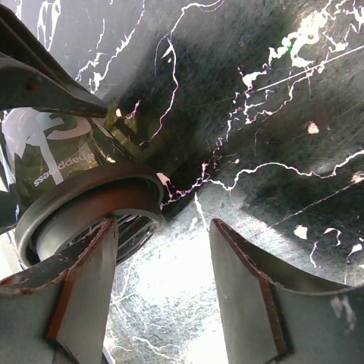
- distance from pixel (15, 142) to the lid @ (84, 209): 2.9 inches
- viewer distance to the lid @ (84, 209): 5.4 inches
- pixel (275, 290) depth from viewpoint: 2.5 inches
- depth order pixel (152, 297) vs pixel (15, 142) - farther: pixel (152, 297)
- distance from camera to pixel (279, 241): 6.0 inches
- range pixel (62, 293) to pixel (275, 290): 1.9 inches
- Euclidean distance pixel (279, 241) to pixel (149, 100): 4.3 inches
